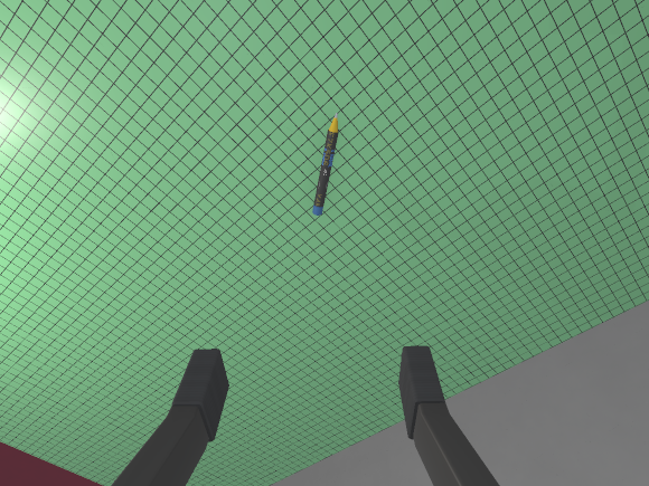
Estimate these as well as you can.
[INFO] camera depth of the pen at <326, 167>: 35 centimeters
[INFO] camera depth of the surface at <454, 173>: 36 centimeters
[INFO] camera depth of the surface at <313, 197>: 38 centimeters
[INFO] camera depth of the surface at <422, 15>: 29 centimeters
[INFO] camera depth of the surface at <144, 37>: 31 centimeters
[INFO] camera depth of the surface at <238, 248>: 41 centimeters
